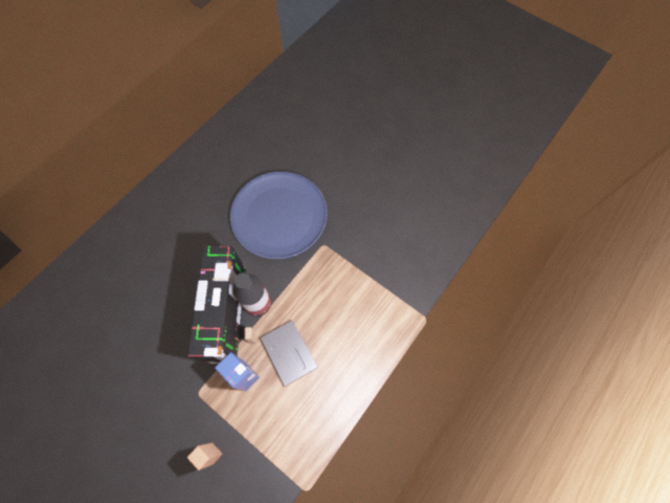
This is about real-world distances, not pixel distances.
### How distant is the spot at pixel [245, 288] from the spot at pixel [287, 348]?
186 mm

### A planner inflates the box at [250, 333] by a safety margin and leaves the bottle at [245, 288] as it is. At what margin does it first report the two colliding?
36 mm

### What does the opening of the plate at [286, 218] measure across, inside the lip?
228 mm

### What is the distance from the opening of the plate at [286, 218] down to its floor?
18 mm

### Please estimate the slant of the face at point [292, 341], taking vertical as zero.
90°

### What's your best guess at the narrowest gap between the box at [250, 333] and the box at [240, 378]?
37 mm

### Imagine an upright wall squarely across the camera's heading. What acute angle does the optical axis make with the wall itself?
21°

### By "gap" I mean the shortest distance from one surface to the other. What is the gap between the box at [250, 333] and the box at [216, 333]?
25 mm

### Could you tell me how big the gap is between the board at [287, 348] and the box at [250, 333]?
12 mm

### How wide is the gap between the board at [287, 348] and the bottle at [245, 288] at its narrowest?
46 mm

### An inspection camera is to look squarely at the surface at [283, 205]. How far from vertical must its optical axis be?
0°

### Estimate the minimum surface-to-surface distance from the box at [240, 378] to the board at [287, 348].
38 mm

